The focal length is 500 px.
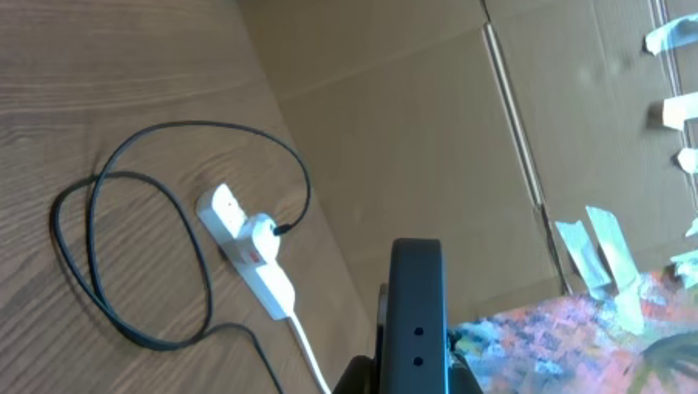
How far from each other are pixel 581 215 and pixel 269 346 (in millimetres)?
691

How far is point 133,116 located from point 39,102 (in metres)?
0.120

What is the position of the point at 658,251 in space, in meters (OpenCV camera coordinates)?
(0.651, 0.114, 0.998)

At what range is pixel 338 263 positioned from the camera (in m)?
1.054

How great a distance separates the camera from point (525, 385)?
114.4cm

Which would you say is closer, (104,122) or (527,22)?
(104,122)

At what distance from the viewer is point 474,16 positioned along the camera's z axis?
91.6cm

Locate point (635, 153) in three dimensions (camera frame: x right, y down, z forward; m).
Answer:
(0.567, -0.086, 0.946)

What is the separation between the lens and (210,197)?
611 mm

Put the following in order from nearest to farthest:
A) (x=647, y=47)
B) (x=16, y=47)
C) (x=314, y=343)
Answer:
(x=16, y=47), (x=314, y=343), (x=647, y=47)

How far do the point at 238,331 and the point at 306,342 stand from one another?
0.574 ft

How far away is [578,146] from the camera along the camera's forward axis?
3.140 ft

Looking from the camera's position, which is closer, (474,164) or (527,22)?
(527,22)

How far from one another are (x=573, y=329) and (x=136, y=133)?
974 mm

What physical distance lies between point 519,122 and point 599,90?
0.161 metres

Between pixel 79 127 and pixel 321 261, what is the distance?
0.554m

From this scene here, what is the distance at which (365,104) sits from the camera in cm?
99.4

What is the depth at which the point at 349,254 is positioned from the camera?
1.097 m

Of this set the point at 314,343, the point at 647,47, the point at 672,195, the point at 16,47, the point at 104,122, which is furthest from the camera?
the point at 672,195

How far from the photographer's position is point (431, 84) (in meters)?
0.964

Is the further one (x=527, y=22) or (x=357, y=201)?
(x=357, y=201)

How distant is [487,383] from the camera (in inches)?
45.55

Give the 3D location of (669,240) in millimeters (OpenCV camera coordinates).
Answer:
(668, 90, 987)
